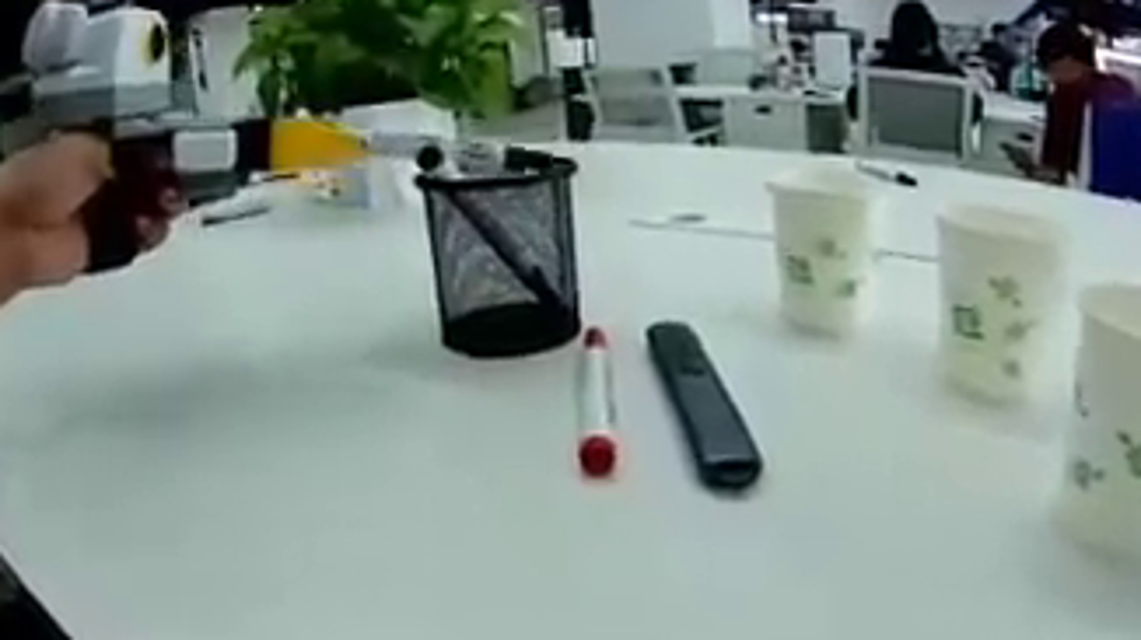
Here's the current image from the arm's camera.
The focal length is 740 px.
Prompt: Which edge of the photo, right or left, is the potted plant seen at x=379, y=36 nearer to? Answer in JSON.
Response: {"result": "left"}

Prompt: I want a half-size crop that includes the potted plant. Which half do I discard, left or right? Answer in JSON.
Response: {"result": "right"}

